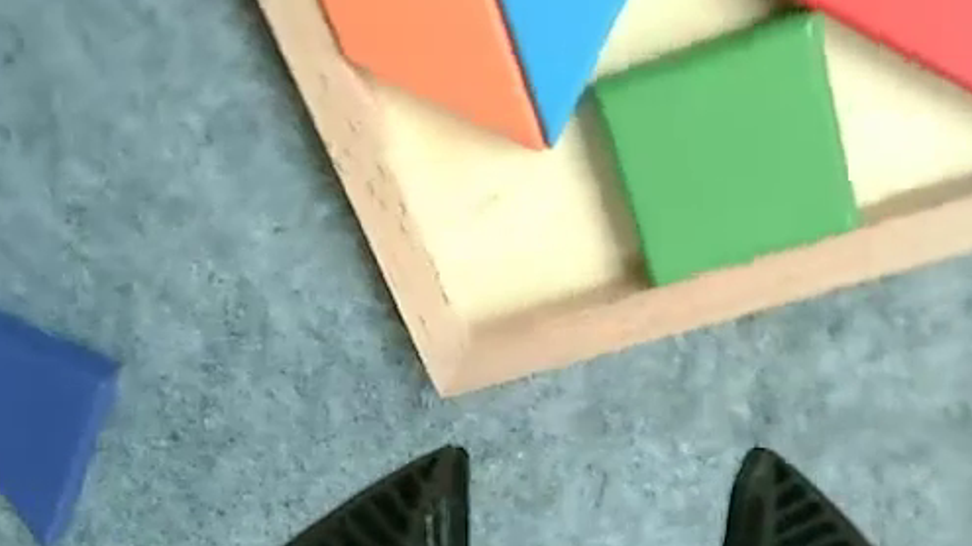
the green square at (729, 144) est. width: 0.034 metres
